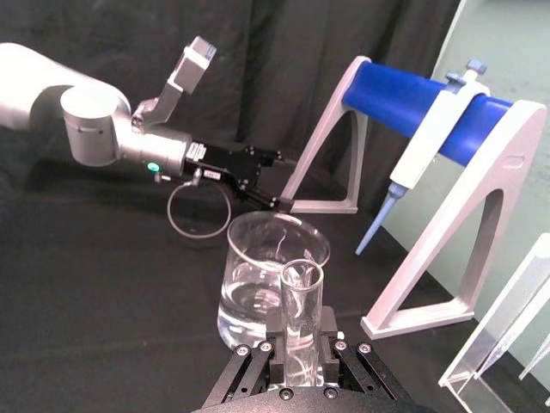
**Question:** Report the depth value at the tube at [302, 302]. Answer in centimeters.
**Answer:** 12.8 centimeters.

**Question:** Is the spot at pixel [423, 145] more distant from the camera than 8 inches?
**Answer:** Yes.

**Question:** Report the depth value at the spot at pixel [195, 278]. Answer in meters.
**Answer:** 0.419 meters.

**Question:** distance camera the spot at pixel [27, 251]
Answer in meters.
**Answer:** 0.397 meters.

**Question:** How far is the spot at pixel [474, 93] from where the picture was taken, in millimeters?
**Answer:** 331 millimeters.

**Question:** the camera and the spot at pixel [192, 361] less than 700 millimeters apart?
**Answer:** Yes.

